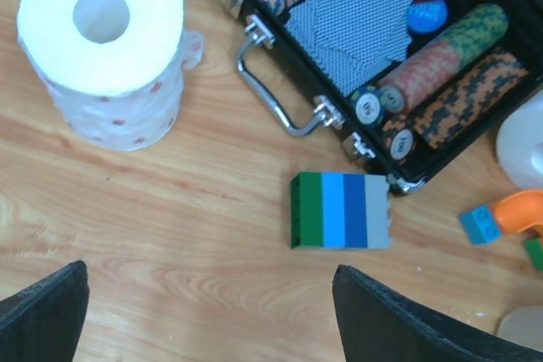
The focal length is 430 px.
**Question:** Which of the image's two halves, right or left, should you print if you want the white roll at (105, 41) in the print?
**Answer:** left

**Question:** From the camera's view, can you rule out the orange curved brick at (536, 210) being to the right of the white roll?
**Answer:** no

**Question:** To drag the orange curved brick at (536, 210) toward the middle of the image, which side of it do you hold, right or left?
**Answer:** left

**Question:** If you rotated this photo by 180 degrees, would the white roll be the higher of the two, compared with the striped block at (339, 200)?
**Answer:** no

